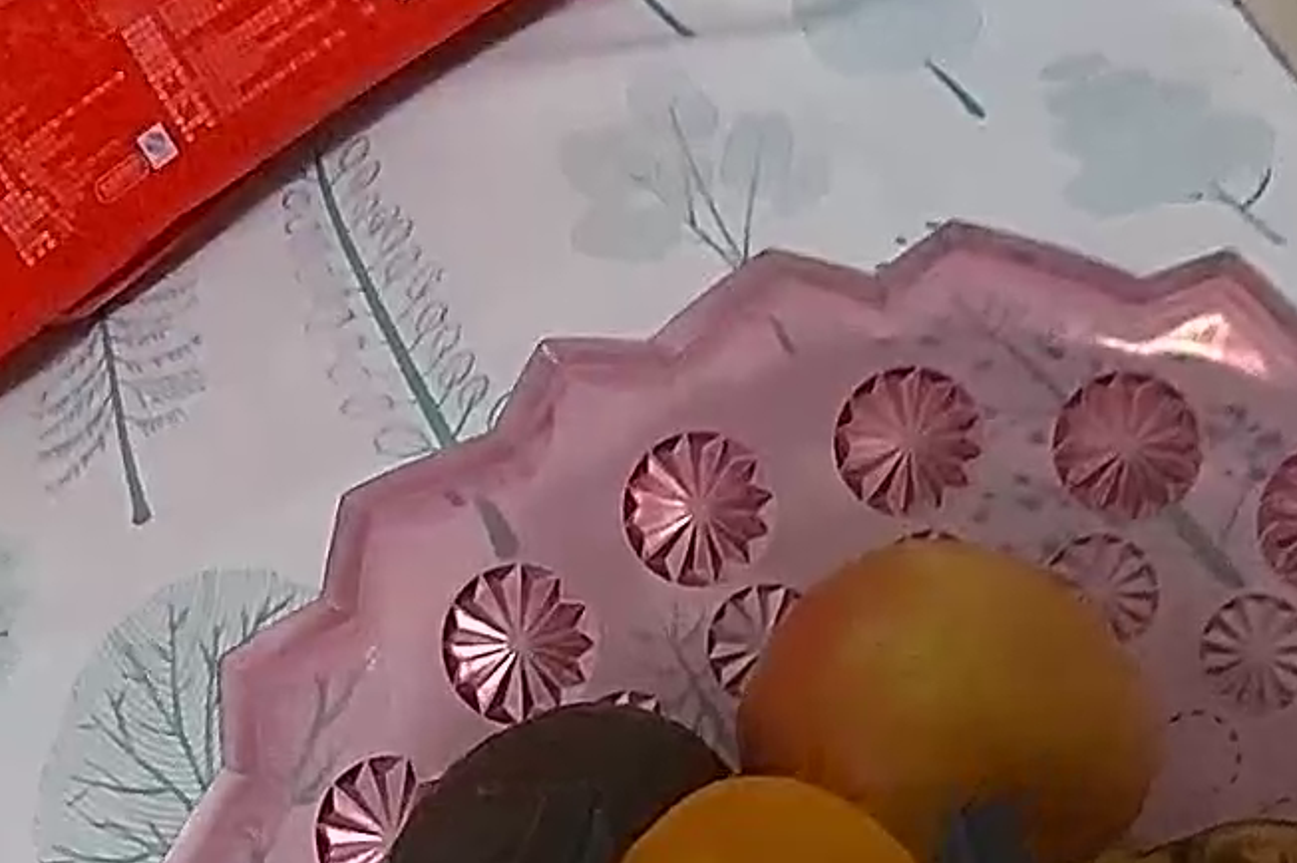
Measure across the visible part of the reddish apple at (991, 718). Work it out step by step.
Actual span ≈ 6.5 cm
Edges: (788, 613), (1146, 798)
Span in the image = √((1146 - 788)² + (798 - 613)²) = 403 px
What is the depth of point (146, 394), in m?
0.328
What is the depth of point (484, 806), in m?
0.170
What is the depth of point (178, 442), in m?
0.315
